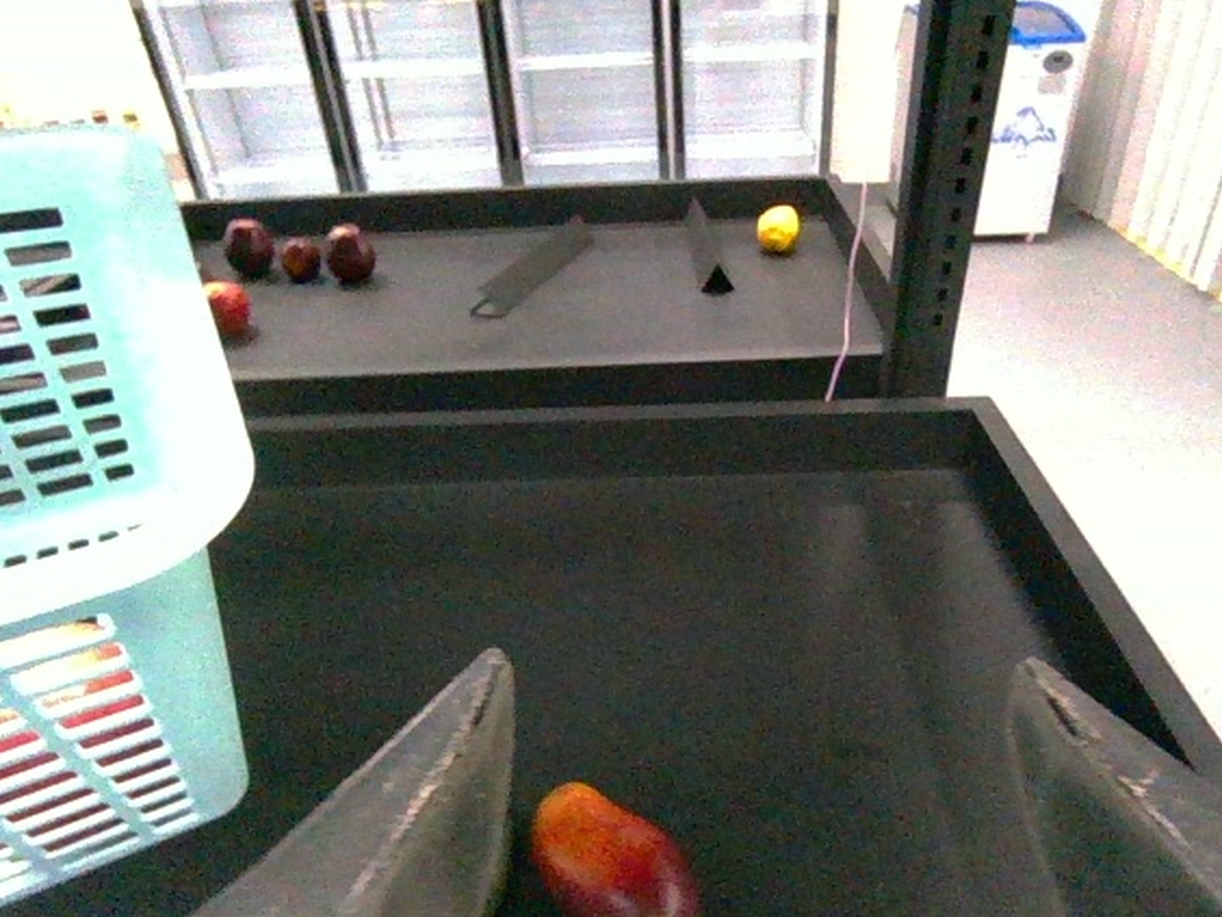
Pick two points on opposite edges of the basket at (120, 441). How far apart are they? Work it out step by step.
True span ≈ 28.6 cm
Edges: (123, 131), (123, 855)
Span in the image = 855 - 131 = 724 px
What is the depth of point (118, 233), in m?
0.372
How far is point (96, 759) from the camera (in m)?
0.272
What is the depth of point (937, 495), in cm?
83.9
